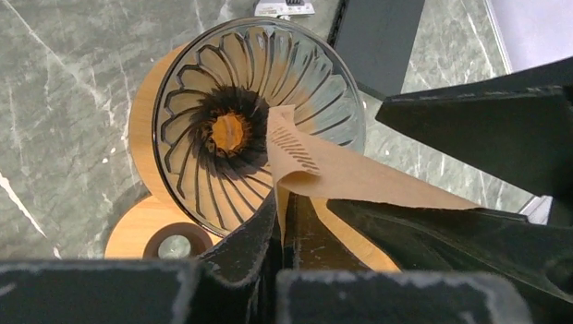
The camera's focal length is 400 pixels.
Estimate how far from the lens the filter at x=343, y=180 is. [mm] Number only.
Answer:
123
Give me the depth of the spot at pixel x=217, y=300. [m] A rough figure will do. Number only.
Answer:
0.04
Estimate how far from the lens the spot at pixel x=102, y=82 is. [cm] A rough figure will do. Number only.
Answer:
35
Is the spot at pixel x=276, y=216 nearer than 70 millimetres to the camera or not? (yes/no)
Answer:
no
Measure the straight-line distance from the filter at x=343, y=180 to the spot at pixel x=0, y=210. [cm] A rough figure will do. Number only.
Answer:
31
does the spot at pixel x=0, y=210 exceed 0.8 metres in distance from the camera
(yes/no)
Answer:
no
